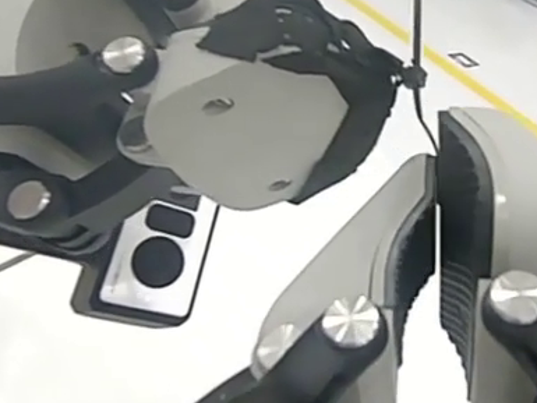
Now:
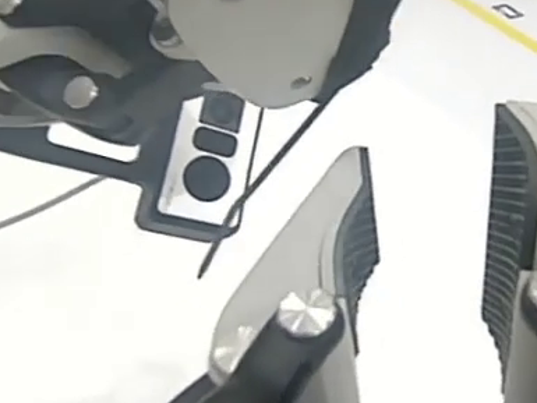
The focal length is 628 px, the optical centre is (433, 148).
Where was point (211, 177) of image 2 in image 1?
[162, 261]
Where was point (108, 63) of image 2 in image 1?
[63, 162]
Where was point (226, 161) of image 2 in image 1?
[181, 242]
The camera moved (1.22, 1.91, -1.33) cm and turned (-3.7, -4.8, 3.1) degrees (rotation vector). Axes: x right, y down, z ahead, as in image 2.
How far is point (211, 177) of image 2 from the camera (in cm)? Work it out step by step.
Match in image 1: (162, 261)
Lens distortion: small
With the camera's turn undone = (162, 261) rotated by (3.7, 4.8, -3.1) degrees = (230, 229)
Shift in y = 229 - 177 = 52 px
Pixels from centre = 229 - 148 = 81 px
Depth = (focal length * move down - pixels from centre * move ahead) / shift = (628 * 1.91 - 81 * (-1.33)) / 52 = (1199.48 - (-107.73)) / 52 = 1307.21 / 52 = 25.1 cm
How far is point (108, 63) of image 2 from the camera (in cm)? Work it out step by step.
Match in image 1: (63, 162)
Lens distortion: small
With the camera's turn undone = (63, 162) rotated by (3.7, 4.8, -3.1) degrees = (131, 139)
Shift in y = 139 - 63 = 76 px
Pixels from centre = 139 - 148 = -9 px
Depth = (focal length * move down - pixels from centre * move ahead) / shift = (628 * 1.91 - (-9) * (-1.33)) / 76 = (1199.48 - 11.97) / 76 = 1187.51 / 76 = 15.6 cm
